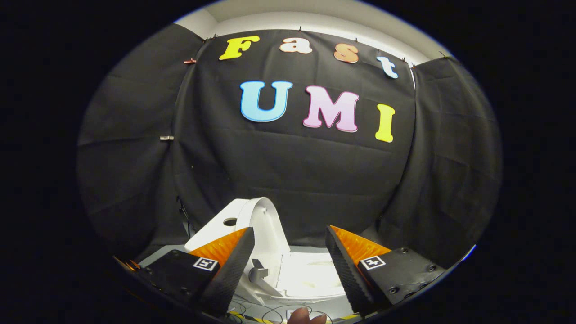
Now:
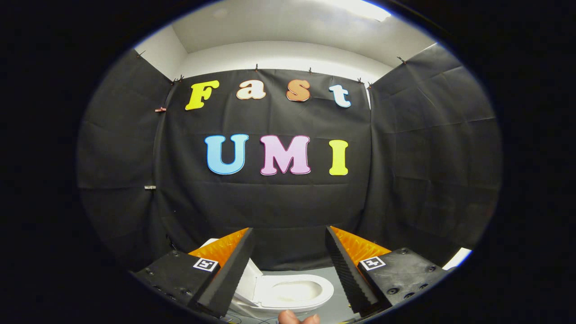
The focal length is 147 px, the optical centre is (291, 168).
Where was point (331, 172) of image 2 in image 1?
[377, 136]
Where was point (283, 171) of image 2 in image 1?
[328, 125]
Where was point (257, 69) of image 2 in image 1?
[301, 30]
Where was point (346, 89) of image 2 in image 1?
[393, 63]
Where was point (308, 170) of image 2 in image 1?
[354, 128]
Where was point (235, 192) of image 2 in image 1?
[269, 144]
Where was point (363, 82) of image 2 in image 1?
[407, 62]
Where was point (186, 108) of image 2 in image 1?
[220, 58]
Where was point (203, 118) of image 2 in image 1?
[240, 66]
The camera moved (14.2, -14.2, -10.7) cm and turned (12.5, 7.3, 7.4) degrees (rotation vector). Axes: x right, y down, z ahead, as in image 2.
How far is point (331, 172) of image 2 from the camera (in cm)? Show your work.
In image 1: (377, 136)
Lens distortion: too large to triangulate
Depth by eye ≈ 106.7 cm
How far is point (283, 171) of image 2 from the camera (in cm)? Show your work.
In image 1: (328, 125)
Lens distortion: too large to triangulate
Depth by eye ≈ 101.5 cm
